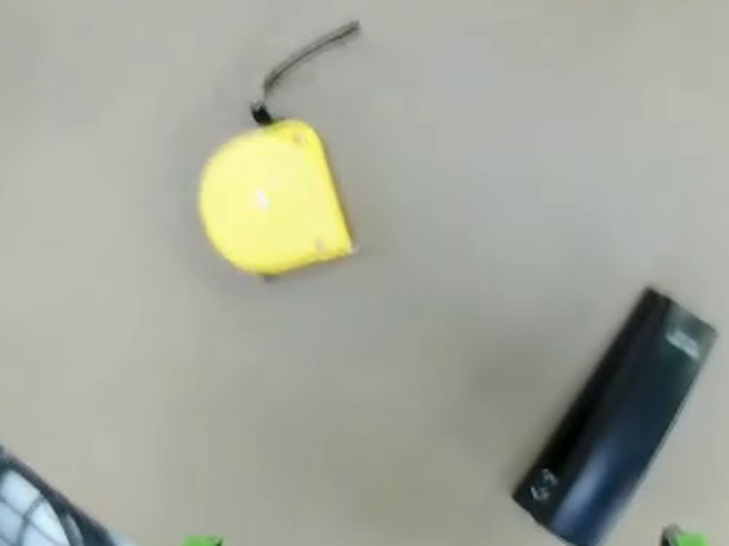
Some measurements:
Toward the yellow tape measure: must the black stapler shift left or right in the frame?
Left
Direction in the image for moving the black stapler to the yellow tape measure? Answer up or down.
Up
